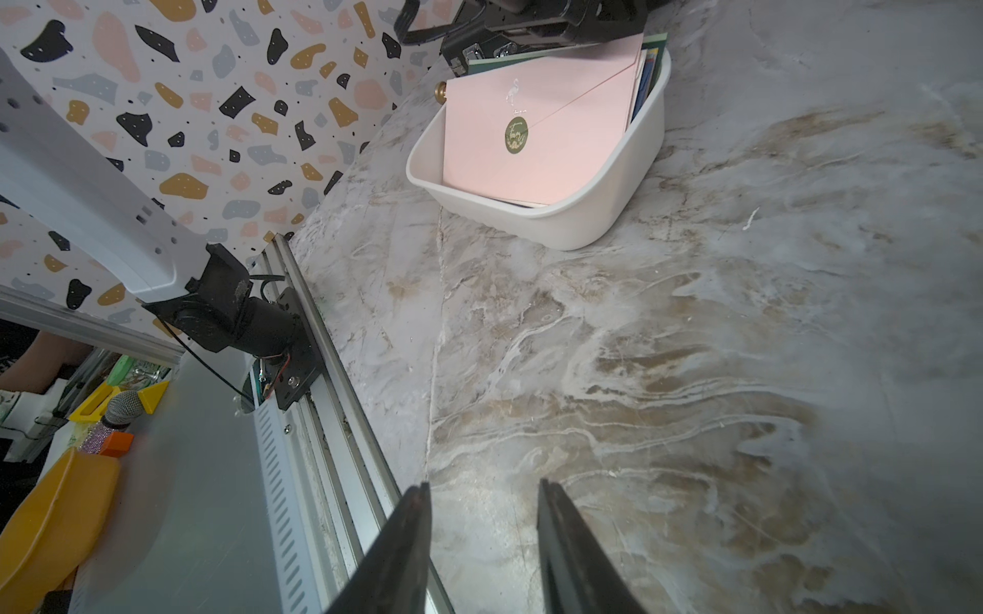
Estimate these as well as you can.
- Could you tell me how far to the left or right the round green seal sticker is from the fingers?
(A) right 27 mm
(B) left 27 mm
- (A) right 27 mm
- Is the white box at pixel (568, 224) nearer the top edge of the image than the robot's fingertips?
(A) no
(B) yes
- (B) yes
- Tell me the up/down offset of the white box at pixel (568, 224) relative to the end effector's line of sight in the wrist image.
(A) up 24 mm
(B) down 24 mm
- (A) up 24 mm
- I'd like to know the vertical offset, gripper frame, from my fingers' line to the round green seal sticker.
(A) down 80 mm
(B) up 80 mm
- (B) up 80 mm
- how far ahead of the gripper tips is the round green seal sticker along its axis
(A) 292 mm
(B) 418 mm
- (A) 292 mm
